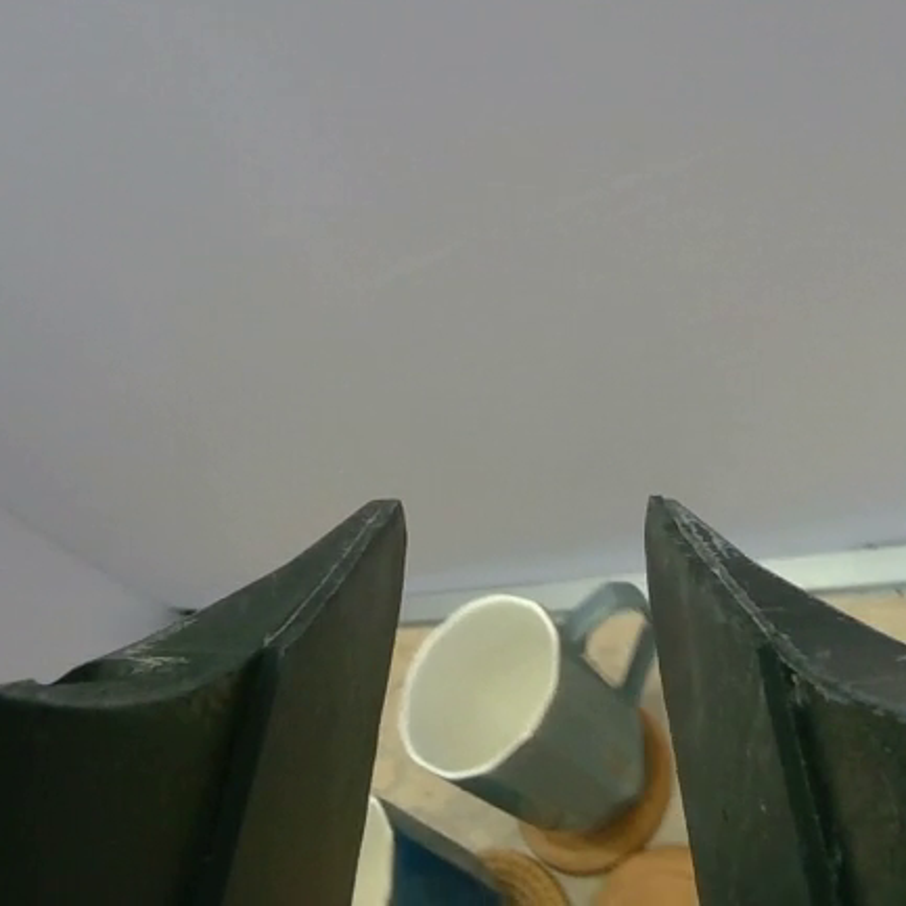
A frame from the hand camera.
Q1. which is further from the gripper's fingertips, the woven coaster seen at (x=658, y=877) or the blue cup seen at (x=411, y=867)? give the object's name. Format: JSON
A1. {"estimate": "woven coaster"}

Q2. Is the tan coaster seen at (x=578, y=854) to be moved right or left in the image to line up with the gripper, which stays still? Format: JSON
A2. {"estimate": "left"}

